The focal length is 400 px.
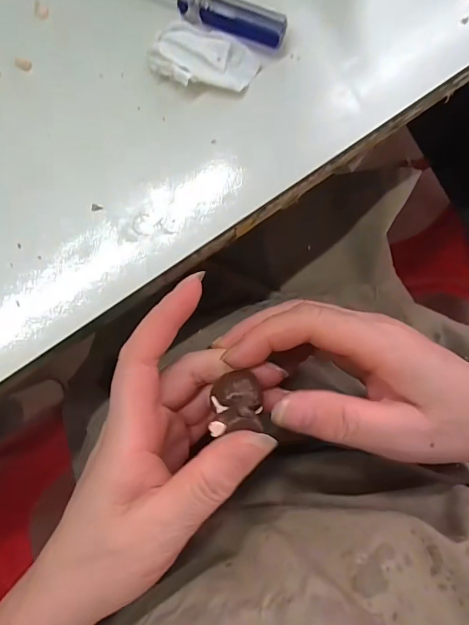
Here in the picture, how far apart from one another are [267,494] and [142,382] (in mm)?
103

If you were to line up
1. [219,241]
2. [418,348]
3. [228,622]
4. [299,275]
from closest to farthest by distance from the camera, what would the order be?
1. [228,622]
2. [418,348]
3. [219,241]
4. [299,275]

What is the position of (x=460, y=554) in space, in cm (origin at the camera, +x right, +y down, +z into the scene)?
(8.5, 9.2, 15.2)

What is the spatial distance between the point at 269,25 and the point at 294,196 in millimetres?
78

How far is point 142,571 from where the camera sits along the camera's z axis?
171mm

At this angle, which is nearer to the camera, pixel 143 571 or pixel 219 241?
pixel 143 571

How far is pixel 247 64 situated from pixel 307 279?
162 mm

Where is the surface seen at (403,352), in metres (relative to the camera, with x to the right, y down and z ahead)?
(0.077, 0.018, 0.185)

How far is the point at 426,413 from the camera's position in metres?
0.18

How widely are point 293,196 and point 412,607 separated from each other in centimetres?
18.4

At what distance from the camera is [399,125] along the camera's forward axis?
0.21m

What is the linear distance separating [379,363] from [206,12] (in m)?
0.18

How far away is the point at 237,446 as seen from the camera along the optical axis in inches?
6.36

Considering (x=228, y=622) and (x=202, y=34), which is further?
(x=202, y=34)

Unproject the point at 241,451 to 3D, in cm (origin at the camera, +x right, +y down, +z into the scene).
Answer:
(0.3, 5.6, 16.1)

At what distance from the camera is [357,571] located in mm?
165

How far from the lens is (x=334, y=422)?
177 mm

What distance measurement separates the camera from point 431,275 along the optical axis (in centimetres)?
66.1

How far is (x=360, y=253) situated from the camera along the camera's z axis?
298mm

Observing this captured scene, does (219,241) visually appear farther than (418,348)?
Yes

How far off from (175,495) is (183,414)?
51 millimetres

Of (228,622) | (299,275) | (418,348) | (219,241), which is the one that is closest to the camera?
(228,622)

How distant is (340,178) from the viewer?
29.4 centimetres
